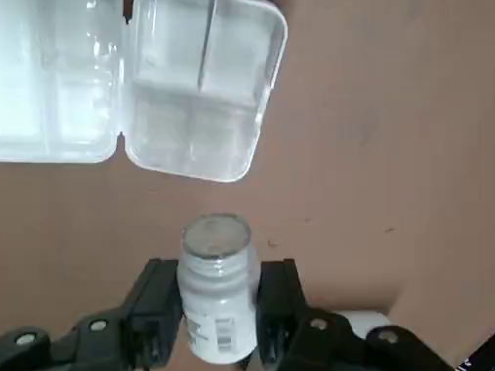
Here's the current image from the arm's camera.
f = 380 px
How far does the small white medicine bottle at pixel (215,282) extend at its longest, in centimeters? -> 5.3 cm
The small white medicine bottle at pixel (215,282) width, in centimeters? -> 2.5 cm
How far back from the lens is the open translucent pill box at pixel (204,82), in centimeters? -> 20.3 cm
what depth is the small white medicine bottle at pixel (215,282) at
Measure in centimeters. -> 11.5 cm
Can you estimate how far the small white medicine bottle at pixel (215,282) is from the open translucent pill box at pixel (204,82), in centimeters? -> 11.9 cm
